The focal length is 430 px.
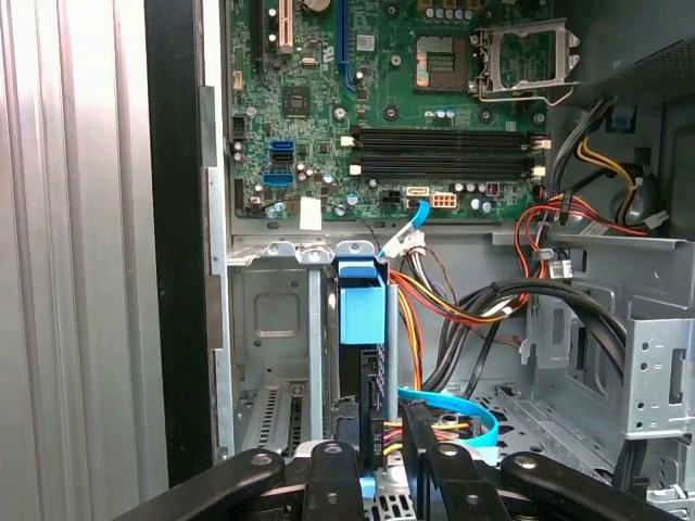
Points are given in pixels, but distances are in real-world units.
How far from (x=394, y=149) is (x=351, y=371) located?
0.186 meters

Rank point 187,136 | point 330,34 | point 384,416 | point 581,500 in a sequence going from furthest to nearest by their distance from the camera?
point 330,34
point 384,416
point 187,136
point 581,500

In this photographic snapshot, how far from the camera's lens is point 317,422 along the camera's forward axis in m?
0.205

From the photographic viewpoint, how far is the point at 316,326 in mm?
201

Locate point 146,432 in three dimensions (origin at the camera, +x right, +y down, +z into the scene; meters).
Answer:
(-0.167, 0.139, 0.353)

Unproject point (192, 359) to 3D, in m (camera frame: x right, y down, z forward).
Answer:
(-0.064, 0.039, 0.176)

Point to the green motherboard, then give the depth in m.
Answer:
(380, 99), 0.325 m

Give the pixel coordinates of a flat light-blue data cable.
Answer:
(456, 408)

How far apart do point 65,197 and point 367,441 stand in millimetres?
293

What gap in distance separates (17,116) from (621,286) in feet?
1.436

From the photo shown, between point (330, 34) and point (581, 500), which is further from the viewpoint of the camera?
point (330, 34)

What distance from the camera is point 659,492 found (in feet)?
0.704

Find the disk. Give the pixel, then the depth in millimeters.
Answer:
(365, 359), 204 millimeters

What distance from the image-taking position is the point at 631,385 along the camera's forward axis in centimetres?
20.8

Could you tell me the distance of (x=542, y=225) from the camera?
13.08 inches

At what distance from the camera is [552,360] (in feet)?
1.031

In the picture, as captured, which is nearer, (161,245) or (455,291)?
(161,245)

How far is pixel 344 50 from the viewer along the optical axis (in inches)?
12.31

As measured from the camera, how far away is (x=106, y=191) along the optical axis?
1.085 feet

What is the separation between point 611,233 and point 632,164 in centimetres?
7.3
